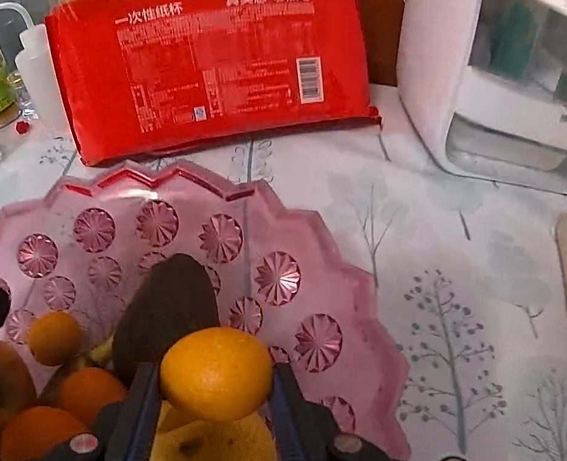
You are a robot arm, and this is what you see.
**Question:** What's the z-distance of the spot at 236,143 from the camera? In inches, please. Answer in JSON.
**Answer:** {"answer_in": 13.7}

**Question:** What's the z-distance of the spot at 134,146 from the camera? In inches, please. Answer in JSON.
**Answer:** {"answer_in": 11.7}

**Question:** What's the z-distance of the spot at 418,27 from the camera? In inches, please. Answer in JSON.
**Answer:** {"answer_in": 11.8}

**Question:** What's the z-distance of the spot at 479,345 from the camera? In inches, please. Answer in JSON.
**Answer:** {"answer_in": 8.9}

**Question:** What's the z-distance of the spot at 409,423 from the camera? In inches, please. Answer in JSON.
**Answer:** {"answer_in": 7.6}

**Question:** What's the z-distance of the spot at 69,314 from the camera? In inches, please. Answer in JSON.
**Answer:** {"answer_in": 8.2}

